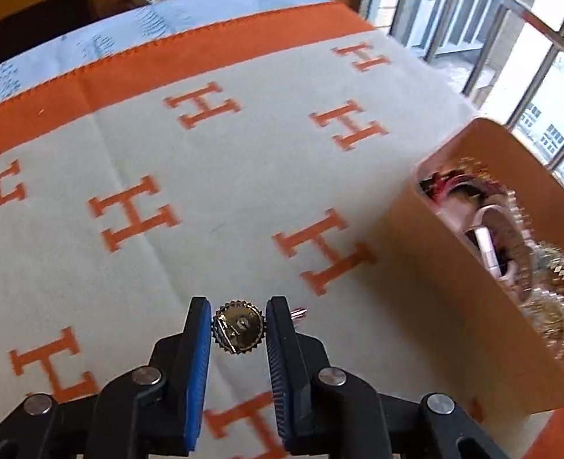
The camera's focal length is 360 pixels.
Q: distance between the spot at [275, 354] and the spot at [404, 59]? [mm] about 345 mm
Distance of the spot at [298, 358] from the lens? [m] about 0.090 m
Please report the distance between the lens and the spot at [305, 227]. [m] about 0.217 m
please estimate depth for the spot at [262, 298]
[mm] about 192 mm
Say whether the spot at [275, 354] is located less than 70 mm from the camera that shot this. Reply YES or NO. NO
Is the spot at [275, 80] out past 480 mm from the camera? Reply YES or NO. NO
